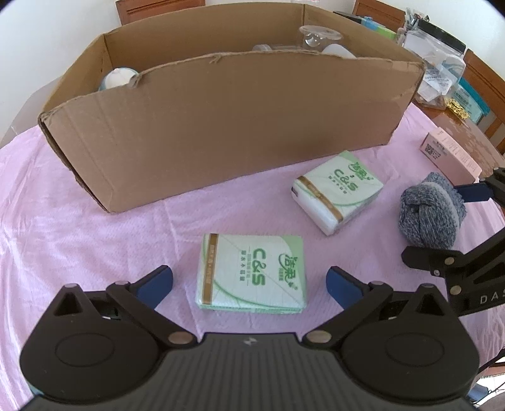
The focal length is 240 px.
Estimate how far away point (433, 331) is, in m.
0.049
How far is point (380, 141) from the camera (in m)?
0.208
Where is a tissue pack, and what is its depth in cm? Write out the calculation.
Pixel: (252, 272)
Opposite edges: (197, 272), (305, 275)
Span in the image = √((305 − 197)² + (275 − 272)²) = 108 px
Actual span ≈ 6.1 cm
Distance = focal length × actual span ÷ span in the image = 240 × 6.1 ÷ 108 = 13.6 cm
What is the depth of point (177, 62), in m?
0.090
